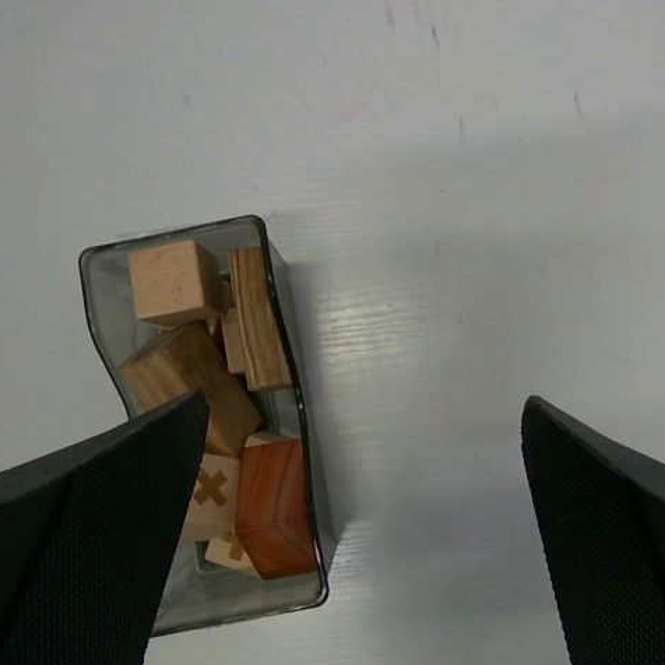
The reddish-brown block located at <277, 507> is the destination. Which way should the light-tan cube located at <172, 280> be pushed: left or right? Answer in JSON.
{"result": "right"}

farther from the fingertips — the brown cube located at <189, 376> or the grained plank located at <260, 319>? Answer in JSON.
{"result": "brown cube"}

To get the reddish-brown block located at <277, 507> to the brown cube located at <189, 376>, which way does it have to go in the frame: down or up? Answer in JSON.
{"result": "up"}

Regarding the picture, is the light-tan cube located at <172, 280> down or up from the reddish-brown block located at <277, 507>? Answer in JSON.
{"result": "up"}

